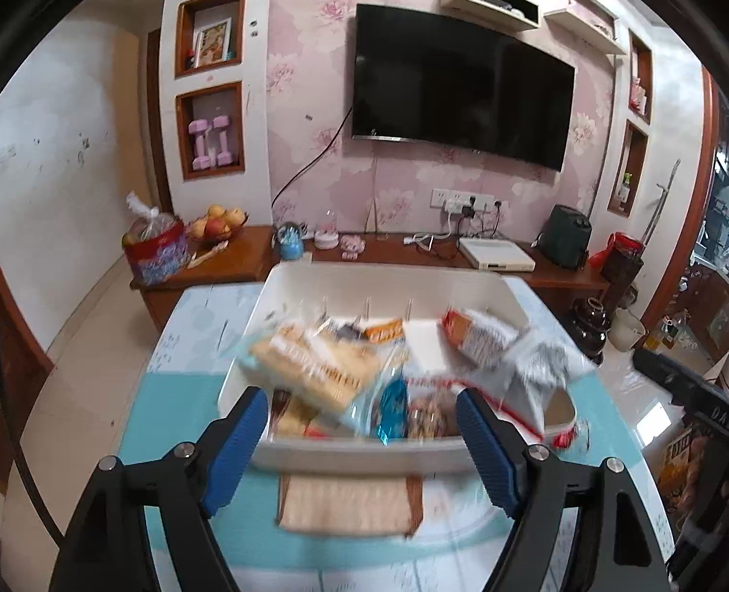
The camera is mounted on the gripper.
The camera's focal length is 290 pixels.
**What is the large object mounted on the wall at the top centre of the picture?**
A flat-screen television

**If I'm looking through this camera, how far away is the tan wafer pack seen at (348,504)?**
20.6 cm

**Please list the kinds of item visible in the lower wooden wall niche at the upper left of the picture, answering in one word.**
Dumbbells

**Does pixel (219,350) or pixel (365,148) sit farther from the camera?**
pixel (365,148)

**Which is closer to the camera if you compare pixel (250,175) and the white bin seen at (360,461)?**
the white bin seen at (360,461)

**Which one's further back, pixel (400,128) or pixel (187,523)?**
pixel (400,128)

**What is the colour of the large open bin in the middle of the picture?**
The large open bin is white.

